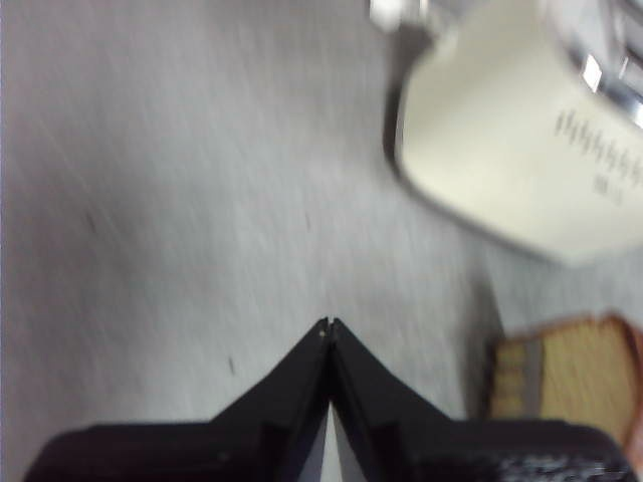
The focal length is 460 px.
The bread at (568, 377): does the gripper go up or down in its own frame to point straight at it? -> Down.
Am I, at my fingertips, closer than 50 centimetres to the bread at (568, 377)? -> Yes.
